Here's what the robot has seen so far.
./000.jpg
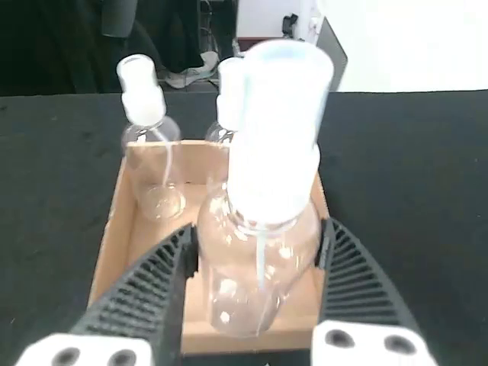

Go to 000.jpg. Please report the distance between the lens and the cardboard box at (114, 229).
Roughly 24.5 centimeters.
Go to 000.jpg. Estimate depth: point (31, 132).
Approximately 32.9 centimeters.
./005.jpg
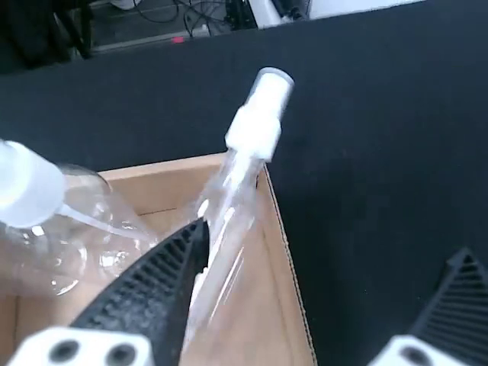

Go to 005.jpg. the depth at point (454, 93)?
Looks like 23.5 centimeters.
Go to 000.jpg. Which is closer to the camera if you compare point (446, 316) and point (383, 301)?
The closer one is point (383, 301).
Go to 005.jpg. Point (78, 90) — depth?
Maybe 24.7 centimeters.
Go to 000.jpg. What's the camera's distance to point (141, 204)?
Its depth is about 28.8 centimeters.
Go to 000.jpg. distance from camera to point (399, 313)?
Roughly 8.6 centimeters.
